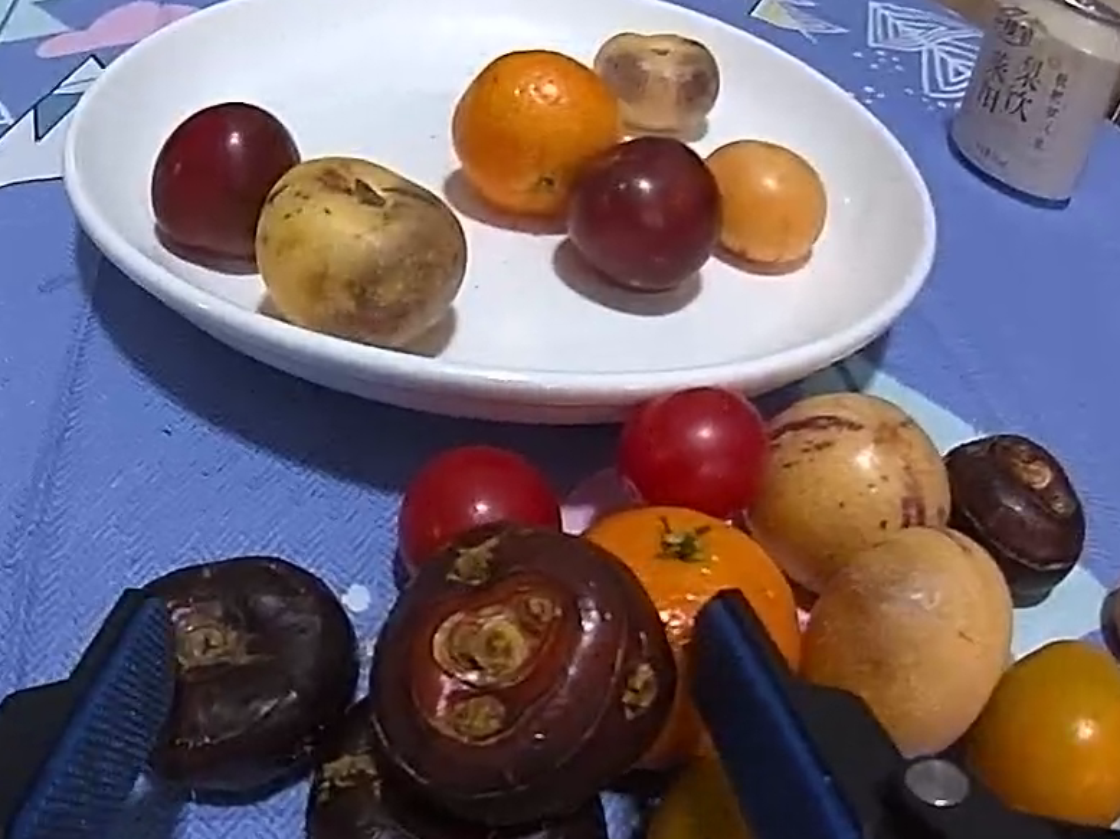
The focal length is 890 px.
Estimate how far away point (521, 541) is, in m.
0.119
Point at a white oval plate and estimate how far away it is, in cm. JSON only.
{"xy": [367, 59], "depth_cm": 32.3}
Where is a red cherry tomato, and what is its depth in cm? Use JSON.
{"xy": [696, 449], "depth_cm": 14.7}
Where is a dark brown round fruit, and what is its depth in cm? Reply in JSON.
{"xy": [527, 664], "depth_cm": 10.8}
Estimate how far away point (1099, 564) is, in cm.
17.4
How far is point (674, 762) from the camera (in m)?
0.124
